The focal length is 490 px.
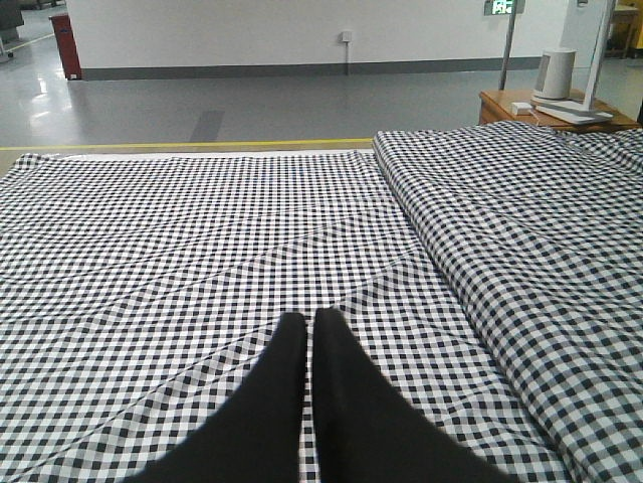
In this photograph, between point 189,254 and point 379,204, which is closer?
point 189,254

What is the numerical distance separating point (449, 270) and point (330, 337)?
79.1cm

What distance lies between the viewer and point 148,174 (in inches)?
53.42

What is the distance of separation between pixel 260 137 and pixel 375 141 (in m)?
1.91

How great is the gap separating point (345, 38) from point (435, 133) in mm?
3501

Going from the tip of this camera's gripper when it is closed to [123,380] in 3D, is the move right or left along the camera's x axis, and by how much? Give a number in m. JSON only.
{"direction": "left", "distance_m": 0.262}

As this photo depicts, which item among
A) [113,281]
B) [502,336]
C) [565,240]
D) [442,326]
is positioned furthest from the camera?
[113,281]

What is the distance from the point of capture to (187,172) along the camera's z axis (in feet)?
4.49

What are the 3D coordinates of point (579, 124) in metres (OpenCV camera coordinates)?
(0.881, -0.315, 1.648)

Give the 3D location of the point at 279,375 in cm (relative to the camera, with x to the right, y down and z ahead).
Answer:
(-0.5, 2.7, 8.5)

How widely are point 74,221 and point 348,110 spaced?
9.344ft

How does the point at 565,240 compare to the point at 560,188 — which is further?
the point at 560,188

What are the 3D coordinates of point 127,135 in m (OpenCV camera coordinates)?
(-1.227, -0.567, 3.337)

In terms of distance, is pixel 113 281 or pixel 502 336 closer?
pixel 502 336

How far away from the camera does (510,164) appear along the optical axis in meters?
1.14

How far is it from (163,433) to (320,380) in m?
0.60

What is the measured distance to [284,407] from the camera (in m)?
0.08

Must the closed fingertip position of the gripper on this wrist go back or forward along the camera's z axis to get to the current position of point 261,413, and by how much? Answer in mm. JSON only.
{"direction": "back", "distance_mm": 46}

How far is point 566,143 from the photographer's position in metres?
1.24

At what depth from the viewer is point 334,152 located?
58.52 inches

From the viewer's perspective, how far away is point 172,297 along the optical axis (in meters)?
0.86

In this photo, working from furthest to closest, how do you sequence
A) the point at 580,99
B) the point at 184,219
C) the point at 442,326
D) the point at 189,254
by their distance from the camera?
the point at 580,99, the point at 184,219, the point at 189,254, the point at 442,326

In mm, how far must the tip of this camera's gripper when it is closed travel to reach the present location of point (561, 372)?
580

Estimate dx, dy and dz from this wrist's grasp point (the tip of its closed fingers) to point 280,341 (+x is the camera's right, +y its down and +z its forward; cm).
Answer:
(-0.6, -0.6, -2.1)

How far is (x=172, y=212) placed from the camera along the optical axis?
115.2 cm

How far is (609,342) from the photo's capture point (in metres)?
0.62

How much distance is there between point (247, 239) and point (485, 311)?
499 mm
